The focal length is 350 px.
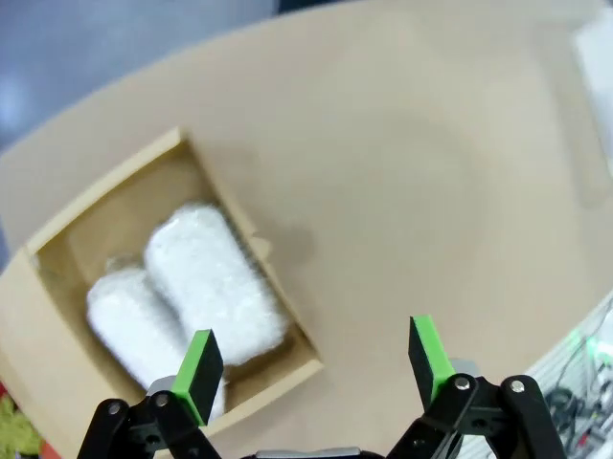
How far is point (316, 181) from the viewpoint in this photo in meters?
0.369

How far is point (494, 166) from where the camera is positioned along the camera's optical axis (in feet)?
1.343

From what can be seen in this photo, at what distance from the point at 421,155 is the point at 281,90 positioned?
178 millimetres

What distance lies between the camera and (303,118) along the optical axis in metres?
0.360

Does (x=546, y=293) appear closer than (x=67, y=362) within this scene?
No

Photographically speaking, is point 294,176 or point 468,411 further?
point 294,176

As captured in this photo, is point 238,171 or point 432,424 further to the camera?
point 238,171

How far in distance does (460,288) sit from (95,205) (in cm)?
42.2

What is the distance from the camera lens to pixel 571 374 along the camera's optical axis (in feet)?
2.201

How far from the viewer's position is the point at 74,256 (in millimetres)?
320

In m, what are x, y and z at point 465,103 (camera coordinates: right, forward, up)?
(0.199, 0.393, 0.168)

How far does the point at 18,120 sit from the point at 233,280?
146.2 centimetres

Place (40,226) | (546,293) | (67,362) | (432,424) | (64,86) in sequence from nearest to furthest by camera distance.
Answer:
1. (432,424)
2. (67,362)
3. (40,226)
4. (546,293)
5. (64,86)

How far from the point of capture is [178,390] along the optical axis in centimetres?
9.8

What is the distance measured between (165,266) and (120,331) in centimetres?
7.2

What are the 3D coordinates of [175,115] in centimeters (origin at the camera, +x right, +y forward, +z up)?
(-14.2, 33.5, 12.7)

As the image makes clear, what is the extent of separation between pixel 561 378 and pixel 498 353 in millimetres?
459

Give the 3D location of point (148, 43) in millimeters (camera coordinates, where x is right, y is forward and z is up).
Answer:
(-631, 1119, 753)

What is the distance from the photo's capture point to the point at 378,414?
1.352 feet

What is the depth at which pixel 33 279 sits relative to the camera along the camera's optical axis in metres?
0.243

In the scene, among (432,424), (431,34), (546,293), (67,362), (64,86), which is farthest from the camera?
(64,86)

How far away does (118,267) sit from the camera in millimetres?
333

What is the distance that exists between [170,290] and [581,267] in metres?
0.614
